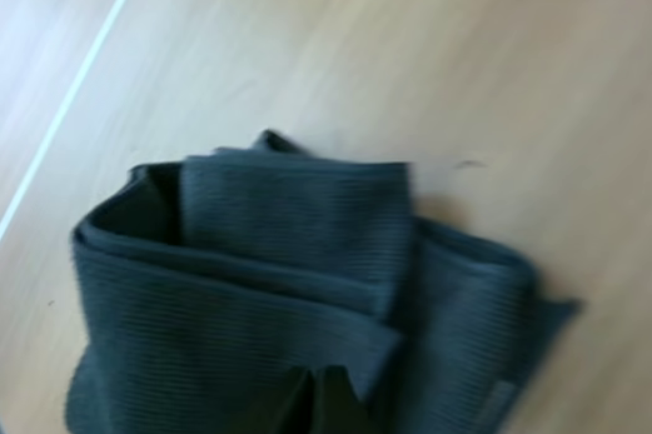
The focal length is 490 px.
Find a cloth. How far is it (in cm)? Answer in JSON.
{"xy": [235, 268], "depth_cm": 19.6}
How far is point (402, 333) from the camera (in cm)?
19.7
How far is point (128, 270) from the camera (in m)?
0.176
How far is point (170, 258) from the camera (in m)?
0.185
